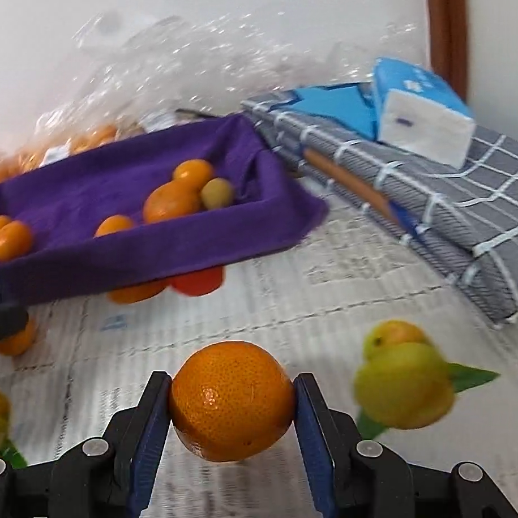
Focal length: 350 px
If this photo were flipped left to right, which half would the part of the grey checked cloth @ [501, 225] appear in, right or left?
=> left
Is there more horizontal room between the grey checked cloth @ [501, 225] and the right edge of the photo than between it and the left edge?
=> no
